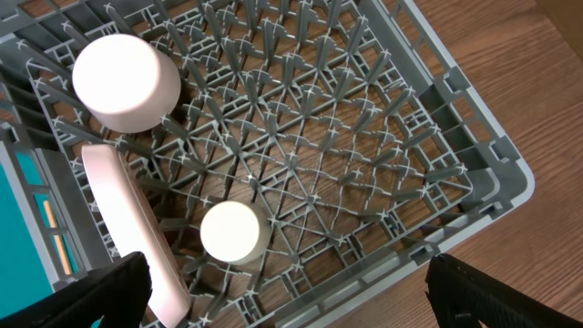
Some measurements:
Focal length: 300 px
With the gripper as reference, the grey dish rack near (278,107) sits to the left.
Looking down the gripper's axis, the fingertips are behind the grey dish rack by thirty-three centimetres.
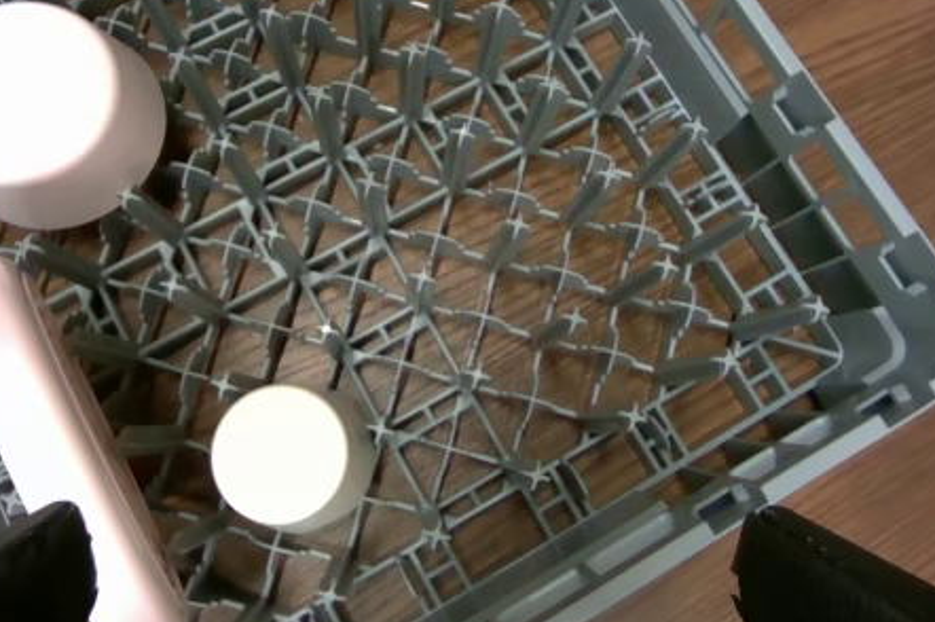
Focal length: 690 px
With the gripper as reference, the grey dish rack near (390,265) sits to the left.
Looking down the gripper's axis, the fingertips are behind the grey dish rack by thirty-one centimetres.
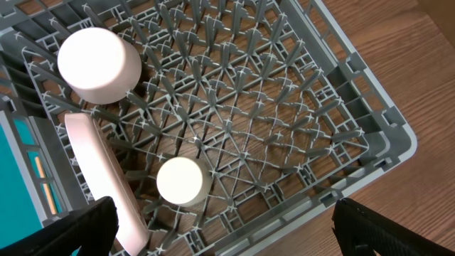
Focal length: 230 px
With the gripper as reference, the grey dish rack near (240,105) sits to the right.
Looking down the gripper's axis, the fingertips are behind the grey dish rack by thirty-two centimetres.
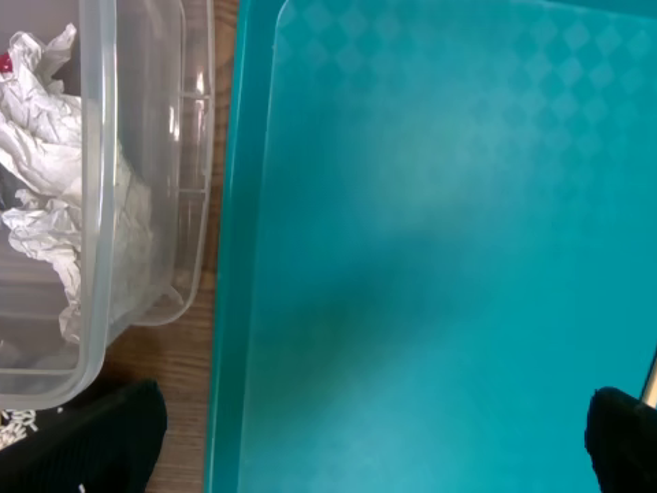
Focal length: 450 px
With the gripper as reference, the teal tray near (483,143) sits to the right.
Looking down the gripper's axis, the fingertips are behind the teal tray by seventeen centimetres.
